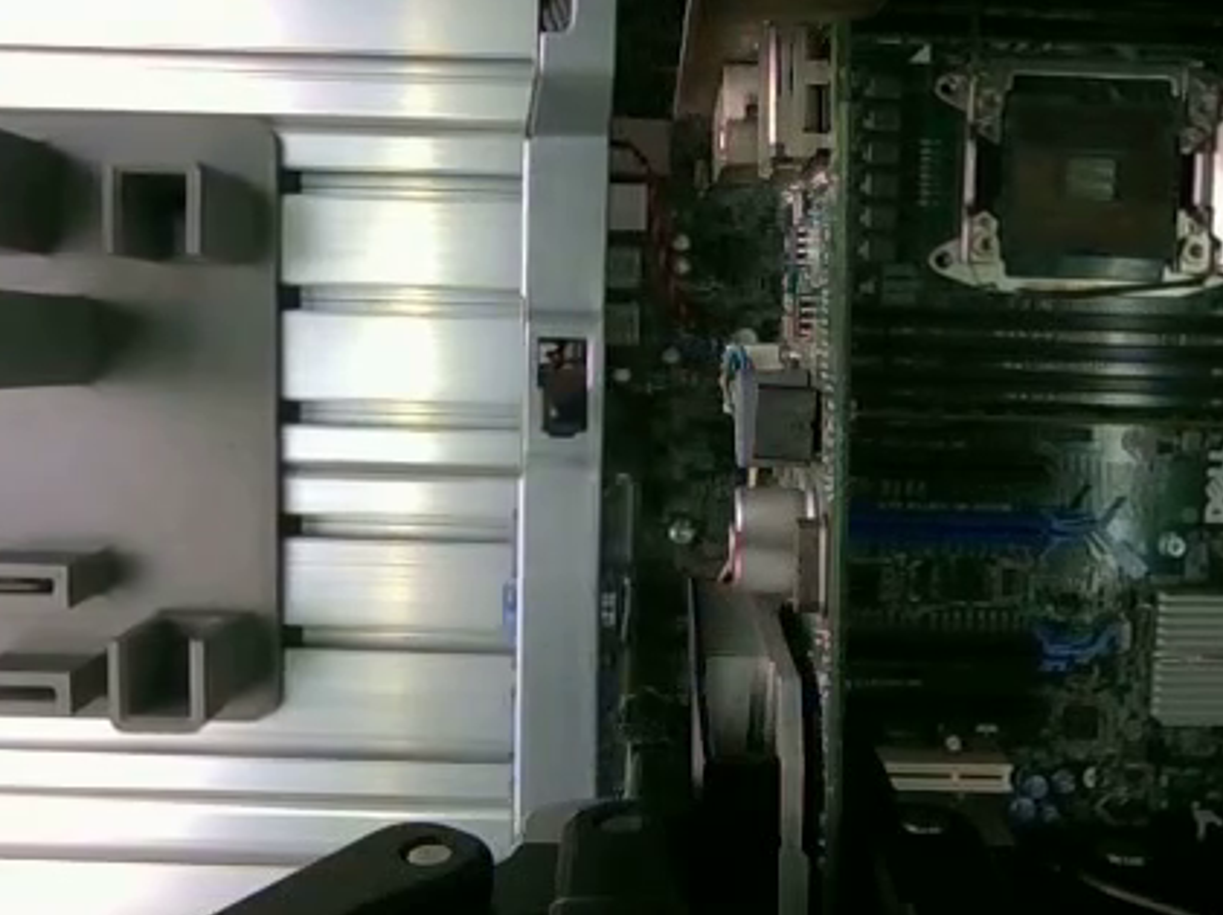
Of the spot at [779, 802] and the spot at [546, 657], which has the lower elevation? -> the spot at [546, 657]
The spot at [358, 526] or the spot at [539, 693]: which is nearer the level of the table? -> the spot at [358, 526]
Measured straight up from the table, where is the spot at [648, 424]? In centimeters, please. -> 1.6 cm
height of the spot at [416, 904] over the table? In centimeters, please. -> 30.4 cm
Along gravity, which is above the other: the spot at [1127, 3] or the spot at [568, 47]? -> the spot at [568, 47]
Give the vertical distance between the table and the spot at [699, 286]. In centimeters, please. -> 1.7 cm
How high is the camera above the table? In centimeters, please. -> 39.4 cm
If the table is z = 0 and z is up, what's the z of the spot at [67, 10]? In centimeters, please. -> 0.0 cm
